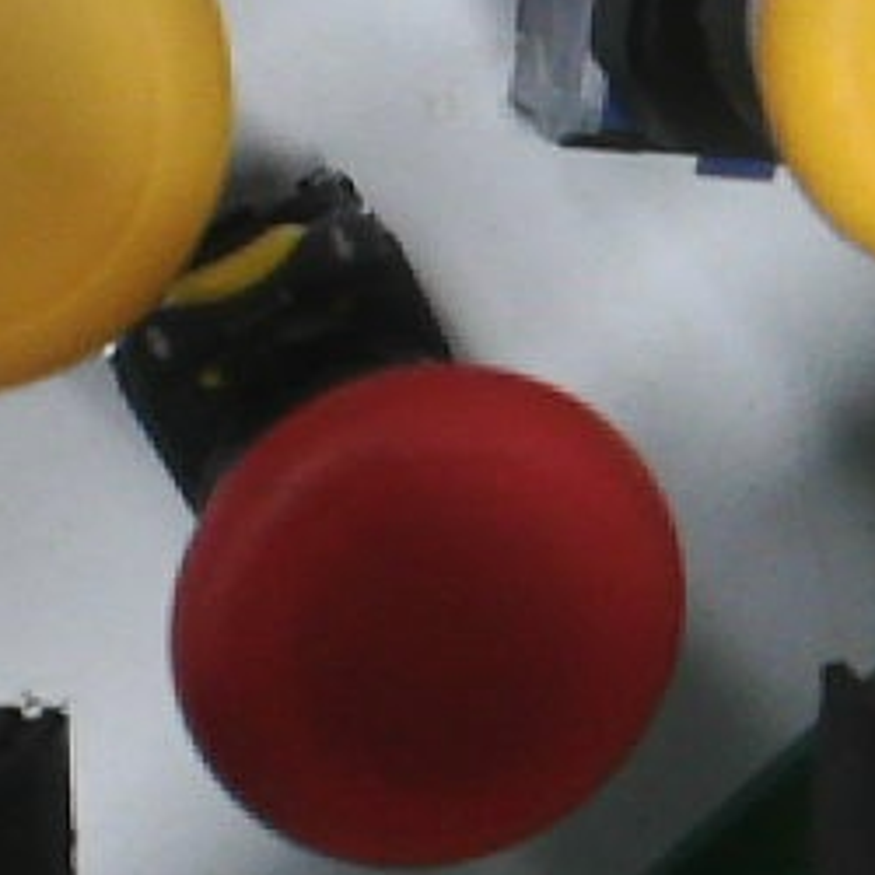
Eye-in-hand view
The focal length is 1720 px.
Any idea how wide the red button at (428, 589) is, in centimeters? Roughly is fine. 4 centimetres
